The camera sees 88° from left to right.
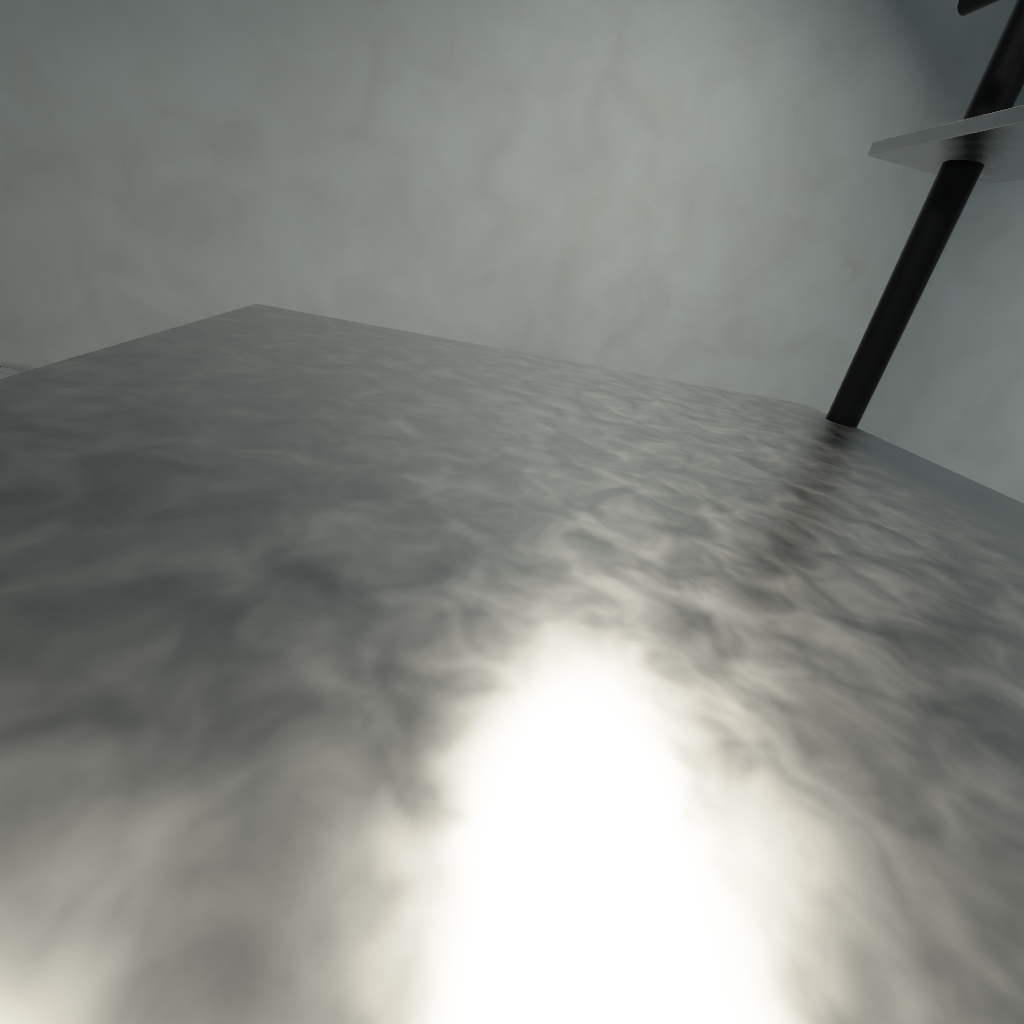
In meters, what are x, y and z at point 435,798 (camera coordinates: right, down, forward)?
(-0.030, 0.111, 0.207)

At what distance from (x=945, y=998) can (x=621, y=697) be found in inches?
5.82

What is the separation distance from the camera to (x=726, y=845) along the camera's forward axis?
212mm

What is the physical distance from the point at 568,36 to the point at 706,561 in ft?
10.27

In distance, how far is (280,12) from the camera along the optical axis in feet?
7.89

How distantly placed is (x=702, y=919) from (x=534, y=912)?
60mm

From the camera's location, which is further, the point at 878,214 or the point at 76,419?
the point at 878,214

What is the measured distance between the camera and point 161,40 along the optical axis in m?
2.41

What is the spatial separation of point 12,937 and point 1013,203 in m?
4.17

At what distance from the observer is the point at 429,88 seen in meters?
2.58

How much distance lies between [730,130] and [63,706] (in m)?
3.55

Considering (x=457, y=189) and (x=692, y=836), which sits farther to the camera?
(x=457, y=189)

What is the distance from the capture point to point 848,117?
280.1 centimetres

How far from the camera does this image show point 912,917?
0.658 ft

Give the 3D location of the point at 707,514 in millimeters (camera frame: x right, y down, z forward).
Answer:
(197, 3, 535)

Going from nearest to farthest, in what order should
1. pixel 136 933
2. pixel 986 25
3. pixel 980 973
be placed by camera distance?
pixel 136 933 → pixel 980 973 → pixel 986 25

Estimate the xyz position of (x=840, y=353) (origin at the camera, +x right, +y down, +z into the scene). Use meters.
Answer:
(2.087, -1.007, 3.374)

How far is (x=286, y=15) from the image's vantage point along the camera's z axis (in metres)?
2.41

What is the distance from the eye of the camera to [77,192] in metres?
2.63

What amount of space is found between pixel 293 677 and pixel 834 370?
3.98 meters

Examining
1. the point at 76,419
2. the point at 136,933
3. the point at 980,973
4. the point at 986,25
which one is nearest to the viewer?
the point at 136,933

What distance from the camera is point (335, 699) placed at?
24.0 centimetres

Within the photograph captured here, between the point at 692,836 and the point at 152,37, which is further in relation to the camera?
the point at 152,37
